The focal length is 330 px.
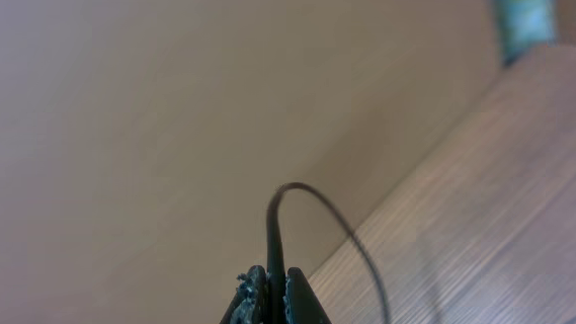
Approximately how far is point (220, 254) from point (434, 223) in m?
0.293

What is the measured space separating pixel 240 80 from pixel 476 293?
1.184ft

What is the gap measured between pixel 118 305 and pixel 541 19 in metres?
0.712

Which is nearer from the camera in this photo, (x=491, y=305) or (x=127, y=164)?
(x=127, y=164)

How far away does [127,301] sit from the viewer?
1.280ft

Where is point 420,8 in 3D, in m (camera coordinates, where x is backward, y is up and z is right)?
(-0.403, 0.188, 0.162)

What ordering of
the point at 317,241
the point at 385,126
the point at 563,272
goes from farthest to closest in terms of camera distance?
the point at 317,241 → the point at 385,126 → the point at 563,272

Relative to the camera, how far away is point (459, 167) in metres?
0.473

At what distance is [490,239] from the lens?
0.402m

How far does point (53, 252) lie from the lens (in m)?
0.326

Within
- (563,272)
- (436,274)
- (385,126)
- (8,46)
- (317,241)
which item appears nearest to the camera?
(8,46)

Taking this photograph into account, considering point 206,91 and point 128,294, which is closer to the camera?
point 206,91

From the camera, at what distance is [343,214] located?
0.498 m

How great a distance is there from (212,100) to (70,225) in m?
0.188

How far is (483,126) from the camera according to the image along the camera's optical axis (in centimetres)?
48.2

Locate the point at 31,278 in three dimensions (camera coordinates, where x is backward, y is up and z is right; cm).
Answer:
(-32.8, -11.9, -26.1)

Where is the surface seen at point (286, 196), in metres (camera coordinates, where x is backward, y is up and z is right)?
(-0.433, -0.046, -0.001)

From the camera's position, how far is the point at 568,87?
0.436 metres

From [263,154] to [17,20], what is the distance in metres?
0.247

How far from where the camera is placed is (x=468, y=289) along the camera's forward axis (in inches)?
15.35

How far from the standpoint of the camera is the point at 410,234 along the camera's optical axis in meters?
0.467

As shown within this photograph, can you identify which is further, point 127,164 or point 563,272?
point 563,272

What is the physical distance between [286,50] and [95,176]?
229mm
